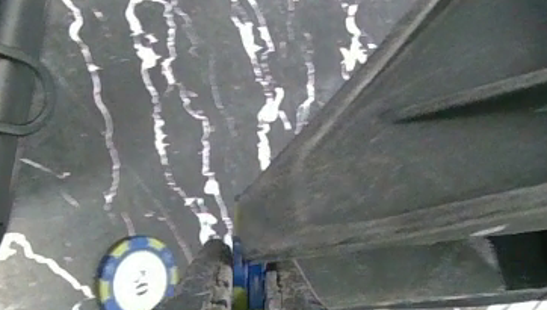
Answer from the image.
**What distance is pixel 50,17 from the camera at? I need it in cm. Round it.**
I'd say 26 cm.

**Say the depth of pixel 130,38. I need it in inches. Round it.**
Close to 11 in.

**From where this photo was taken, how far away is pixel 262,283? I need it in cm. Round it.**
12 cm, roughly.

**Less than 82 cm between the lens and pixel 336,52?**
Yes

